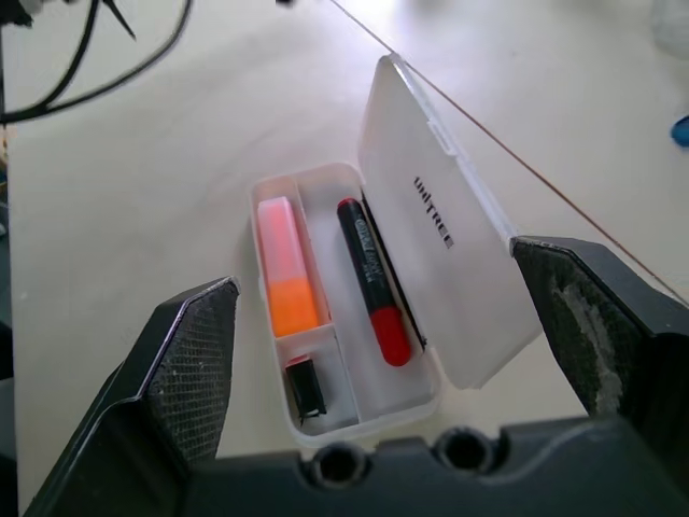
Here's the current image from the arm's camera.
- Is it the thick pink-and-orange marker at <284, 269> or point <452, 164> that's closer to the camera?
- point <452, 164>
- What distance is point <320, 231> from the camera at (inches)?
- 11.9 inches
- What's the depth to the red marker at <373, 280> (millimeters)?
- 265 millimeters
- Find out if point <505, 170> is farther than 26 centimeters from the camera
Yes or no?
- yes
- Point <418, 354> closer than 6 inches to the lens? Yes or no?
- no
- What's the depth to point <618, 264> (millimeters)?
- 73 millimeters
